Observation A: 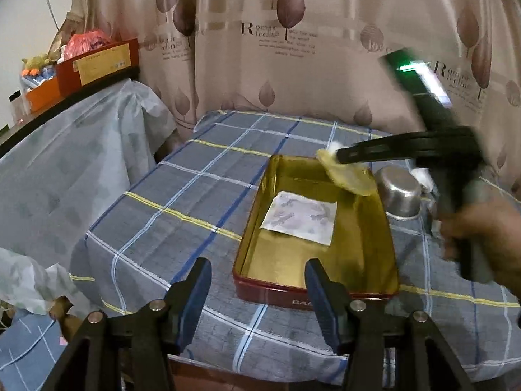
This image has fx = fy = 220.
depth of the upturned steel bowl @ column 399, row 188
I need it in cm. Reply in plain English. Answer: It's about 31.5 centimetres away.
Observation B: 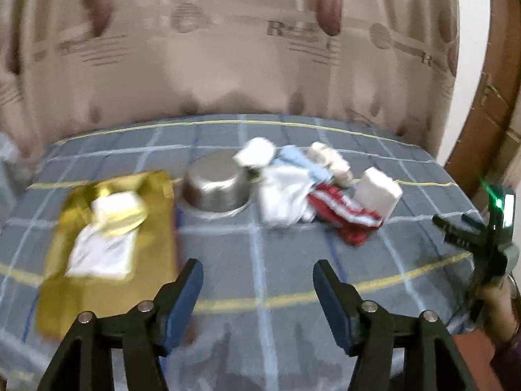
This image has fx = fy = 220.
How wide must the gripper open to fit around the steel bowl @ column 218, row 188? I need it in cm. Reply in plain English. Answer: Around 10.6 centimetres, I'd say.
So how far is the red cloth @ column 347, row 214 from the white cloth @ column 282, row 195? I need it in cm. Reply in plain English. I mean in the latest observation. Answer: Roughly 9.2 centimetres.
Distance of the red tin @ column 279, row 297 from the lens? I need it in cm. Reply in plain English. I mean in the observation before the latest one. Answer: Maybe 20.6 centimetres.
